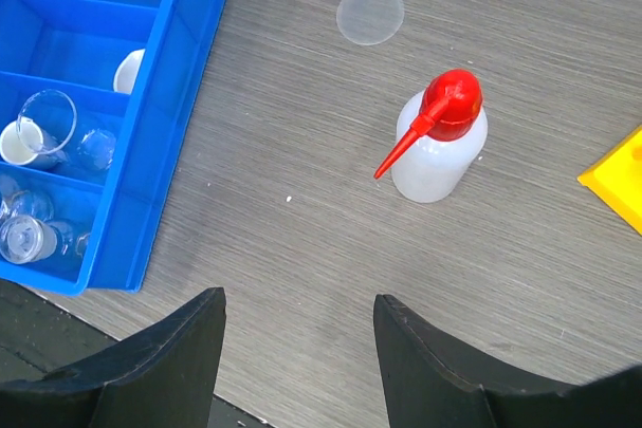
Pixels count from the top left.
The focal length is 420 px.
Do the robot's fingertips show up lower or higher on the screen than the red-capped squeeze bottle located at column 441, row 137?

lower

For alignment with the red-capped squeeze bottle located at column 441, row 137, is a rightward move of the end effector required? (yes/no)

yes

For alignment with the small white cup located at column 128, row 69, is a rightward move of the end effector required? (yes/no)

no

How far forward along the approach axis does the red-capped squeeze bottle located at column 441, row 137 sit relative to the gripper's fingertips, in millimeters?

133

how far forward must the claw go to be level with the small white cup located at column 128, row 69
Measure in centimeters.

31.1

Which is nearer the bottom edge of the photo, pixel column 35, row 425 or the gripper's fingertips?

pixel column 35, row 425

